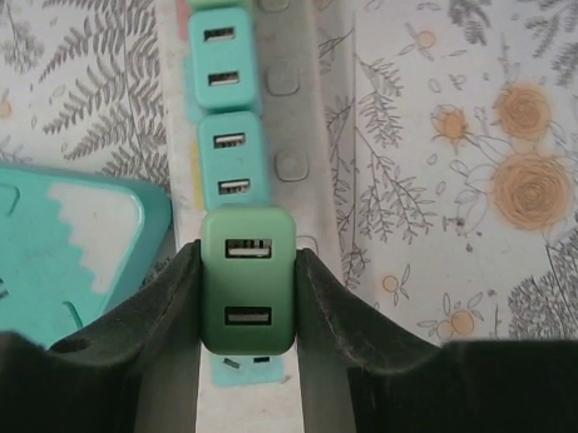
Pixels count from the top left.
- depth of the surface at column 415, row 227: 26.6 centimetres
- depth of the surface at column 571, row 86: 26.7 centimetres
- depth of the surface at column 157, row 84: 26.5 centimetres
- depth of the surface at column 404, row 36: 26.7 centimetres
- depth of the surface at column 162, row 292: 10.2 centimetres
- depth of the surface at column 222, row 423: 23.3 centimetres
